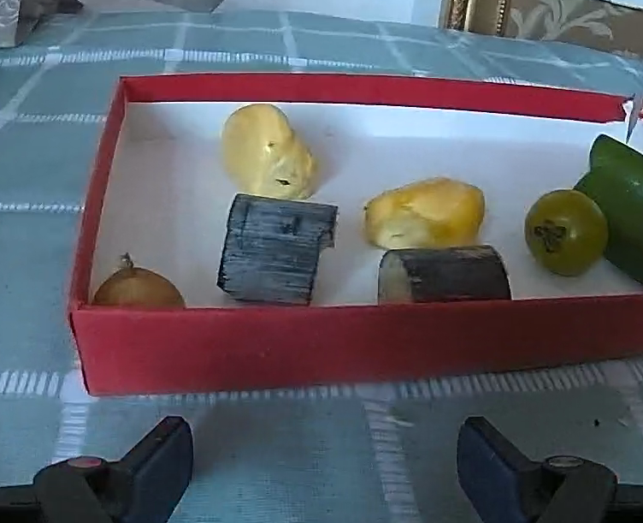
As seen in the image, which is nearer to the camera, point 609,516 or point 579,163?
point 609,516

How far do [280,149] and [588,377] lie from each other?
0.15 m

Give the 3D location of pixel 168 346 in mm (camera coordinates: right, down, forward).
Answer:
(-41, 23, 167)

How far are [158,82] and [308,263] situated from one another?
0.16 m

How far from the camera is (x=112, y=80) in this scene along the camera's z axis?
397 millimetres

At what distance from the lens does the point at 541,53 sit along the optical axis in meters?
0.60

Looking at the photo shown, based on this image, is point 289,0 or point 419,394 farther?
point 289,0

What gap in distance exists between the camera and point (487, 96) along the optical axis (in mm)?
351

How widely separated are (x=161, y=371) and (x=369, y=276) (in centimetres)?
9.2

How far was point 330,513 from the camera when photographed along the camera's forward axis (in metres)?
0.15

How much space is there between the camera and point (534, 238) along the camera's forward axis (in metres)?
0.25

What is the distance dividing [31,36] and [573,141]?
0.42 metres

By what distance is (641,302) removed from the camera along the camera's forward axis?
0.626 ft

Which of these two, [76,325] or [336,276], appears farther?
[336,276]

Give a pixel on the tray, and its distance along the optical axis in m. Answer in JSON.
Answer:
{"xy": [418, 341], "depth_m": 0.182}

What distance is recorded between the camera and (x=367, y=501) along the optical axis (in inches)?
6.25

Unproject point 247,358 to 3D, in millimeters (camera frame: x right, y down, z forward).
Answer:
(-21, 27, 176)

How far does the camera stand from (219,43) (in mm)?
485
